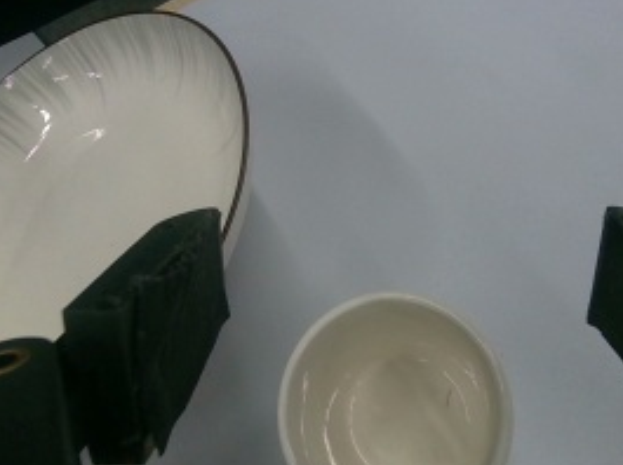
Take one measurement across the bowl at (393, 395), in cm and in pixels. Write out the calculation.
Real size ≈ 6.1 cm
Opposite edges: (280, 386), (506, 386)
Apparent size = 506 − 280 = 226 px
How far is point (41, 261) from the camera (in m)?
0.246
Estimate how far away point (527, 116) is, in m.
0.246
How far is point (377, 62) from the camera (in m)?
0.276
